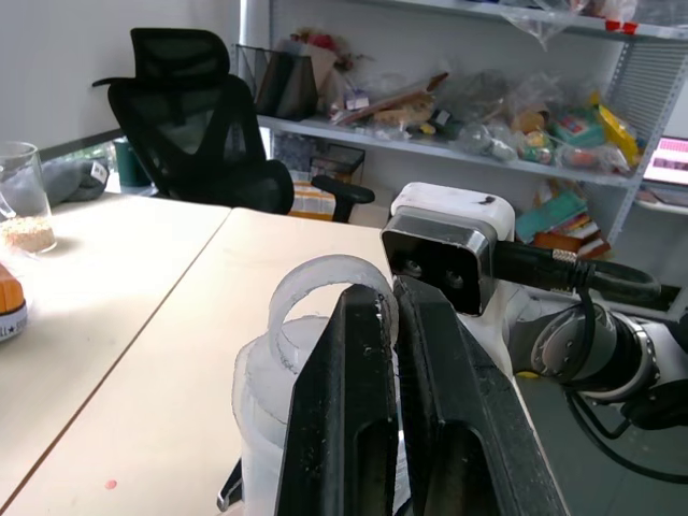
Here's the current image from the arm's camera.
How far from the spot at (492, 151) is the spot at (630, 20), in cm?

53.2 centimeters

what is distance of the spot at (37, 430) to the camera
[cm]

30.6 centimeters

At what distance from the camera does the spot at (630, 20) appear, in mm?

1265 millimeters

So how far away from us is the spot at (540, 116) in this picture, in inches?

60.4 inches

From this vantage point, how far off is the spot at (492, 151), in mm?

1490 millimeters

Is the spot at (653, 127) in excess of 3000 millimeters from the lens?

no

